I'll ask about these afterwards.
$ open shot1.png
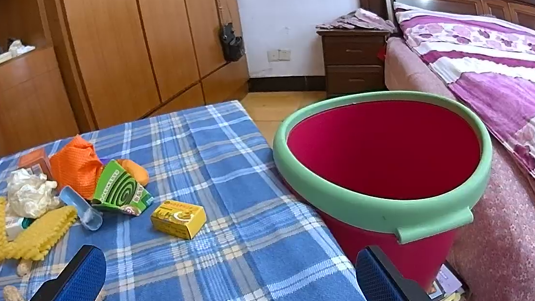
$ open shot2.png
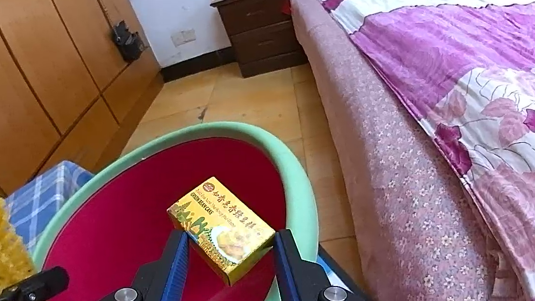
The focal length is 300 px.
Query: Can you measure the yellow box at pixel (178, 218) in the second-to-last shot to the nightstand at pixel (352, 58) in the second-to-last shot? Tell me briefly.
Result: Roughly 179.6 centimeters.
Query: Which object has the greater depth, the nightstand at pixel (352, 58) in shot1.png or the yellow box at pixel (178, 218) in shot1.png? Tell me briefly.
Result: The nightstand, by depth.
